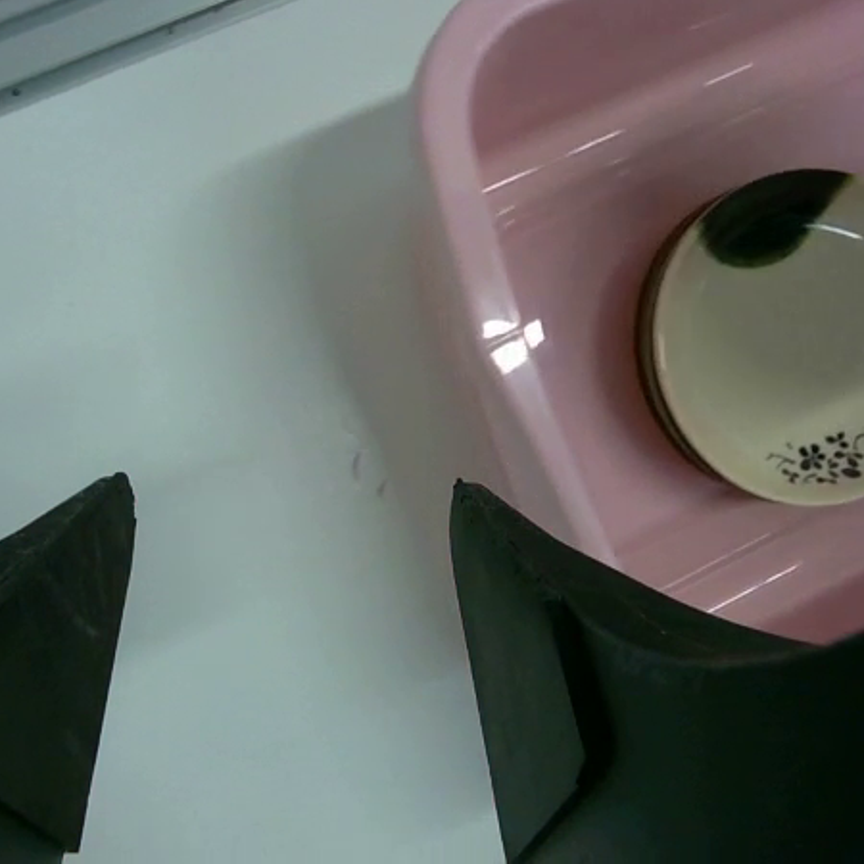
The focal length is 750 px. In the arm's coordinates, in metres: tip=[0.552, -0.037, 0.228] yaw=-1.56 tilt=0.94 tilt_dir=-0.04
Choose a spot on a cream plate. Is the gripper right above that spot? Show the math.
Cream plate: at (790, 336)
Spot straight below the gripper: (285, 471)
Error right in the picture ≈ 0.235 m
Error up in the picture ≈ 0.060 m
Picture right, in the arm's axes = (cos(yaw), sin(yaw)) = (cos(-1.56), sin(-1.56)) = (0.011, -1.000)
Picture up, in the arm's axes = (-sin(yaw), cos(yaw)) = (1.000, 0.011)
Move = error right × picture right + error up × picture up = 0.235 × (0.011, -1.000) + 0.060 × (1.000, 0.011) = (0.063, -0.234) m
Target = tip + move = (0.552, -0.037) + (0.063, -0.234) = (0.615, -0.271) m
Distance to move = √(0.063² + (-0.234)²) = 0.242 m
Lined up (within 0.02 m)? 0.242 ≥ 0.02, so no
